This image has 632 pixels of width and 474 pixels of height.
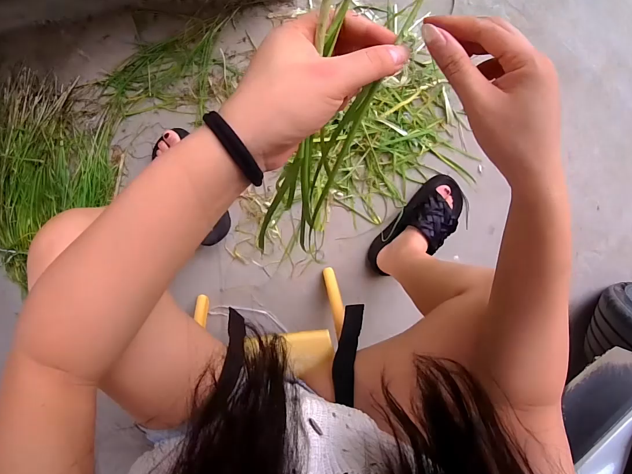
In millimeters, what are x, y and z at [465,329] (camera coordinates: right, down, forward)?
(147, 88, 317)

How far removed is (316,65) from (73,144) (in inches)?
29.76

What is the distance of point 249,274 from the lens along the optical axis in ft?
2.495

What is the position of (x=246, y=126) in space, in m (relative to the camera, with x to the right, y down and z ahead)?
(-0.034, -0.056, 0.171)

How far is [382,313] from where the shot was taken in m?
0.802

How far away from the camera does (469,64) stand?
17.8 centimetres

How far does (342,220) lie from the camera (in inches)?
29.50

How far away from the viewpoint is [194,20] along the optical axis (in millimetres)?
608

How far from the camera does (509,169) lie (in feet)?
0.615

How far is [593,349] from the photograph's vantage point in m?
0.679

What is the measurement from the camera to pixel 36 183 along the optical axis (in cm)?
63.8

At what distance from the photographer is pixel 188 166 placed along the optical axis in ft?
0.573

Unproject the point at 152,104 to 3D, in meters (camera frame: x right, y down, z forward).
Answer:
(-0.344, -0.285, 0.662)
